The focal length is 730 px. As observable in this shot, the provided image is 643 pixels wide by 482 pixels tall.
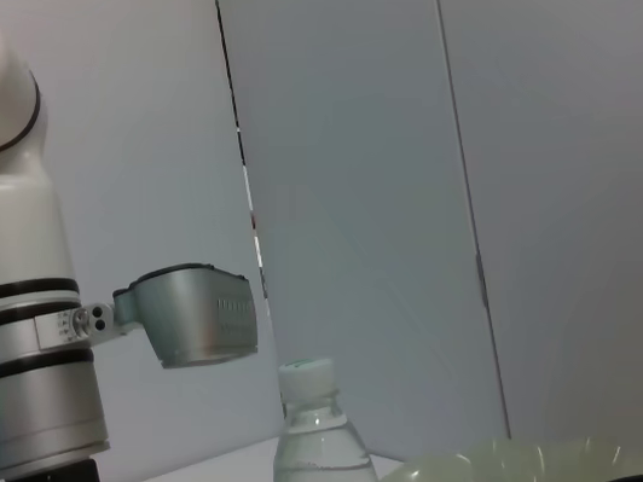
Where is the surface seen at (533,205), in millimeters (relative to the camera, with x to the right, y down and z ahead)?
(171, -28, 593)

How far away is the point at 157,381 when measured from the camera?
0.91m

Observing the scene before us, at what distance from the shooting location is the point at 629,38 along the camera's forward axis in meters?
0.51

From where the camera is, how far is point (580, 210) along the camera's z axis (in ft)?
1.83

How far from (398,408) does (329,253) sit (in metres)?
0.19

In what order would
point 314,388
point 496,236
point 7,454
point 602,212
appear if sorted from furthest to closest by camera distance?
point 496,236 > point 602,212 > point 314,388 > point 7,454

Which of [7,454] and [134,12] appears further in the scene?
[134,12]

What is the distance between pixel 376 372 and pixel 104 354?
1.071 feet

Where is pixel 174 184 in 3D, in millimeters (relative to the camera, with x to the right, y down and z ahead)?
(-186, -72, 928)

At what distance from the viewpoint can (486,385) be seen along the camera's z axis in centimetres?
66.9

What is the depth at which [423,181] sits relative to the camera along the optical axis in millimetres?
694

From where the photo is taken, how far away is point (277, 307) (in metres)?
0.96

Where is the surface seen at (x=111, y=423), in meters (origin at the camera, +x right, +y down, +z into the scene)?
(-0.250, 0.218, 0.874)

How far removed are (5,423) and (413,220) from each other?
1.499ft

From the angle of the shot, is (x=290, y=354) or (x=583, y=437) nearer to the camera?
(x=583, y=437)

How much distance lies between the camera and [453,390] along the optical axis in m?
0.71

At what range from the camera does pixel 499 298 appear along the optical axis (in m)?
0.64

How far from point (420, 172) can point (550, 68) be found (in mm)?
170

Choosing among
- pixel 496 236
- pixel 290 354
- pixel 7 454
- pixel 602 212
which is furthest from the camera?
pixel 290 354

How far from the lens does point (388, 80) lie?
0.71 m

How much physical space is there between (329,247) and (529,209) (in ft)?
0.97

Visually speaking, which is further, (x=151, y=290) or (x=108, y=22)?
(x=108, y=22)

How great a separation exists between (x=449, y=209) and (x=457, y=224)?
0.053 ft
